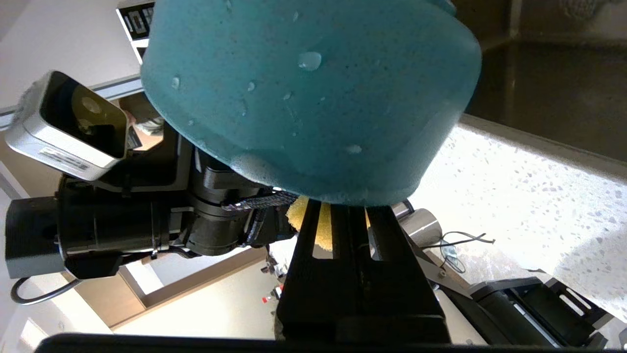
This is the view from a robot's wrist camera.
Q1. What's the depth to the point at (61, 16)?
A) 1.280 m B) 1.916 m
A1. A)

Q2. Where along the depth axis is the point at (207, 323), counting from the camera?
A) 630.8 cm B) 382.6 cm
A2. B)

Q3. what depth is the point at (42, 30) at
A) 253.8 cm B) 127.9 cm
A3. B)

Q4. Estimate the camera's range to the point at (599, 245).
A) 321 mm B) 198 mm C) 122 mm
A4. B)

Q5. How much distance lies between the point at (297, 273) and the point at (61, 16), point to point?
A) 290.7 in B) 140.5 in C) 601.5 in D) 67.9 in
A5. D)

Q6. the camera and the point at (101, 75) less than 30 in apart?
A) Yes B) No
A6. B)

